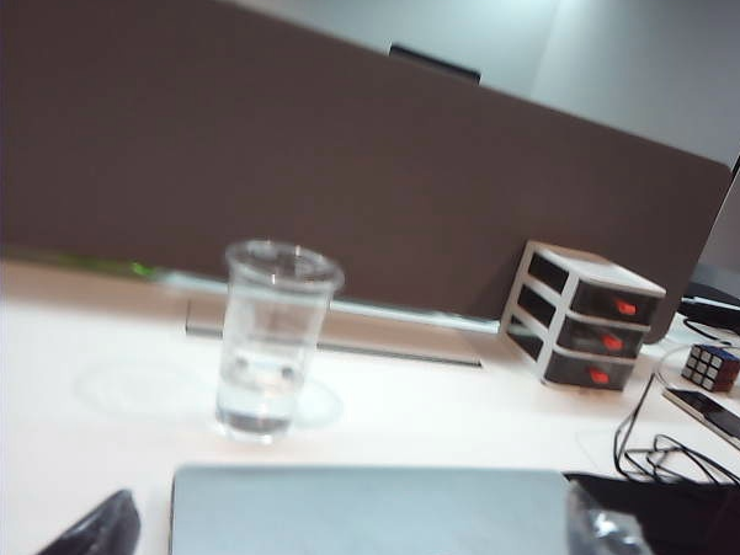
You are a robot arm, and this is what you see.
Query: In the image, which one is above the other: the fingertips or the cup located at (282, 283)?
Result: the cup located at (282, 283)
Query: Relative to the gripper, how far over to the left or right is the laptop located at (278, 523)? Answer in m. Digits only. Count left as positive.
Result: 0.070
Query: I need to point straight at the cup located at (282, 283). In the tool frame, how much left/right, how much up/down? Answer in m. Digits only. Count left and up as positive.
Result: (0.082, -0.117)
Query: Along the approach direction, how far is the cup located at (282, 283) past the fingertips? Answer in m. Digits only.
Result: 0.292
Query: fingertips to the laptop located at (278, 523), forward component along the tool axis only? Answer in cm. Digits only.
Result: 17.0
